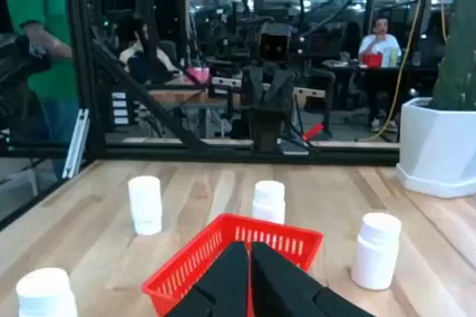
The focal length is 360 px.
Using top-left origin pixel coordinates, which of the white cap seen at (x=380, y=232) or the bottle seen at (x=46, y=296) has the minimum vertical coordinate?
the white cap

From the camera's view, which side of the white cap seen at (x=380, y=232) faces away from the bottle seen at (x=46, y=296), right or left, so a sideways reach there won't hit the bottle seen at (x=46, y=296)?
right

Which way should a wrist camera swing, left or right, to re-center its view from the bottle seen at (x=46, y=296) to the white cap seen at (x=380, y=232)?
right

